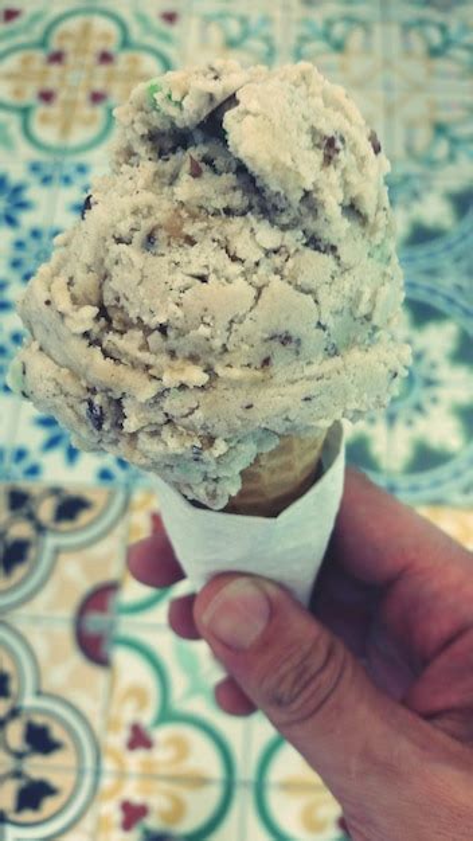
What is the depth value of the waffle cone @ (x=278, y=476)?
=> It's about 31.9 cm away.
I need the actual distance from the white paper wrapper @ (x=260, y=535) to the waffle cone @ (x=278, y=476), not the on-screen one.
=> About 1.8 cm.
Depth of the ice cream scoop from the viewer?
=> 27.9 cm, roughly.
